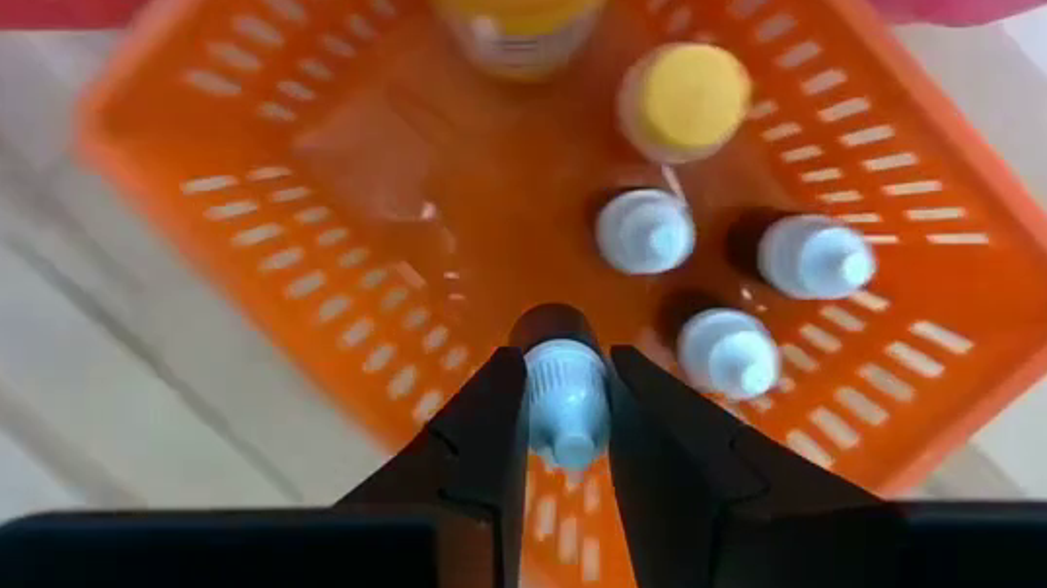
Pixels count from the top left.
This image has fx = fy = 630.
Does the small white-capped bottle seen at (818, 263) fit in 5 centimetres of space side to side? Write 1 for yes and 0 for no.
Answer: 1
The orange basket seen at (376, 185) is how far from the camera in cm?
Answer: Estimated at 16.4 centimetres.
What's the z-distance of the small white-capped bottle seen at (818, 263) from the camera in cm?
Answer: Depth: 12.2 centimetres.
Find the distance between the small white-capped bottle seen at (818, 263) and the orange basket seen at (376, 185). I need it in cm.
Answer: Somewhere around 10.6 centimetres.
